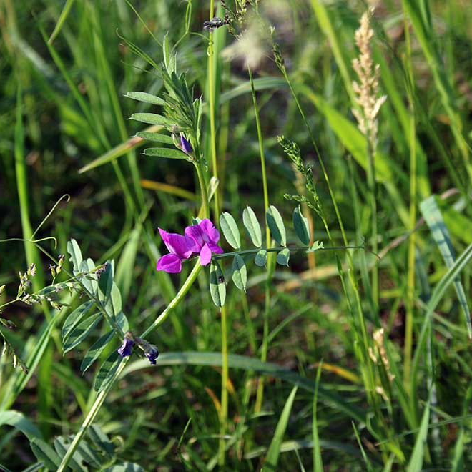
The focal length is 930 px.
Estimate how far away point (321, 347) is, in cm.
60.6
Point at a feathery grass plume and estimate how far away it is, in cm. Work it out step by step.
Pixel: (367, 84)
Endpoints: (364, 13), (371, 151)
Apparent size = sqrt((371 - 364)^2 + (151 - 13)^2) = 138 px
Physical size: about 7.3 cm
Depth = focal length * physical size / apparent size = 930 * 7.3 / 138 = 49.2 cm
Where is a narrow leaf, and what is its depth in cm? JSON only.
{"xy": [445, 251], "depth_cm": 51.1}
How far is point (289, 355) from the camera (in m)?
0.614
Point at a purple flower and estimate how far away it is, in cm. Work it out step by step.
Pixel: (204, 240)
Endpoints: (201, 220), (209, 262)
Apparent size = sqrt((209 - 201)^2 + (262 - 220)^2) = 43 px
Physical size: about 1.9 cm
Depth = focal length * physical size / apparent size = 930 * 1.9 / 43 = 41.1 cm
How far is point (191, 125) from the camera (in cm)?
40.8
